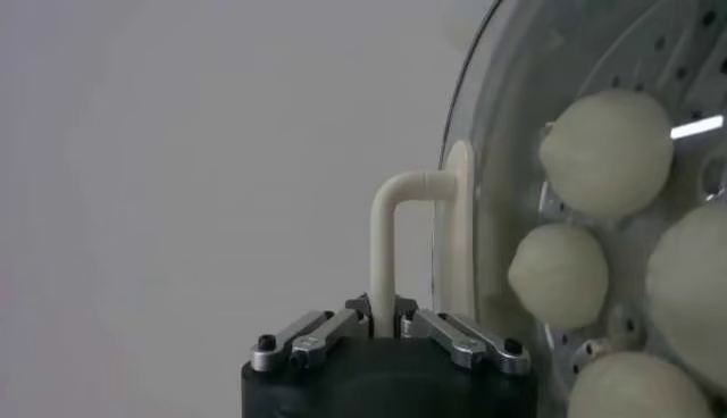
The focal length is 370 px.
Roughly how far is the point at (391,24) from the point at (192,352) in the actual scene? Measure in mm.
approx. 546 millimeters
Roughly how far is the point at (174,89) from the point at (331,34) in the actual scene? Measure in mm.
approx. 243 millimeters
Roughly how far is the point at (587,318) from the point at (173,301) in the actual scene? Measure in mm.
approx. 495 millimeters
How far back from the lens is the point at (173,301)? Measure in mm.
approx. 512 millimeters
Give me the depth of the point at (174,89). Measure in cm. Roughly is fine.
approx. 54 centimeters
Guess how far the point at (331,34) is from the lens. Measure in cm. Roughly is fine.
approx. 55 centimeters
